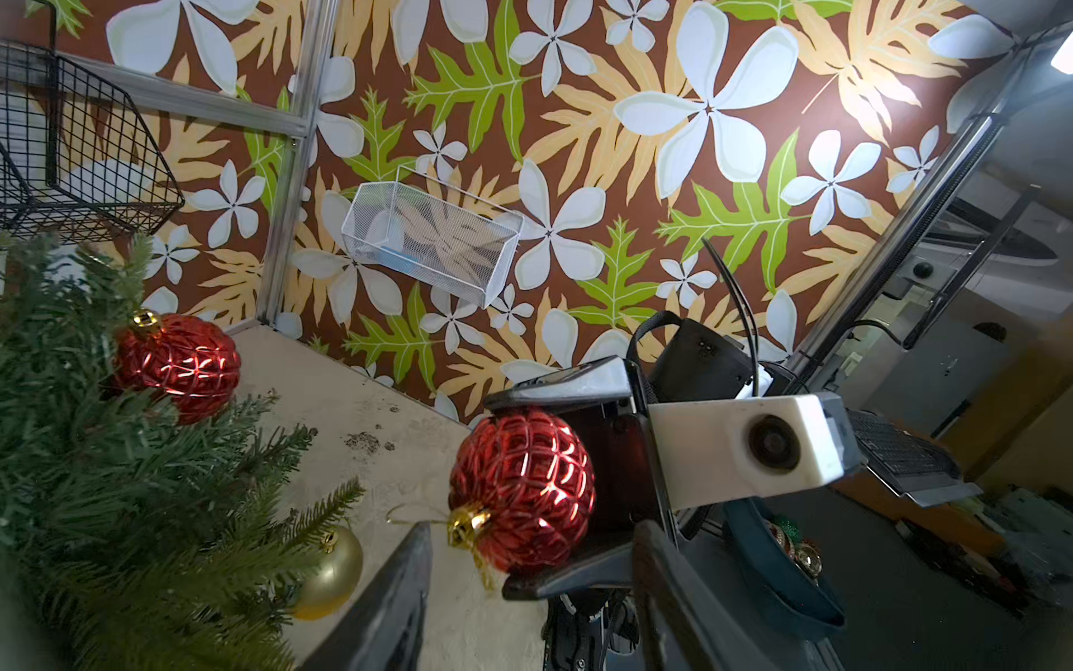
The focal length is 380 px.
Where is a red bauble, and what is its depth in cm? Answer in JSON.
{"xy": [523, 464], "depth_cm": 12.3}
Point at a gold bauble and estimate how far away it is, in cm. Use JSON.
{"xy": [326, 590], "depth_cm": 26.1}
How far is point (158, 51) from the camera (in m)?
0.460
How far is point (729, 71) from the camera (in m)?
0.588
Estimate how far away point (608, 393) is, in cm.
17.8
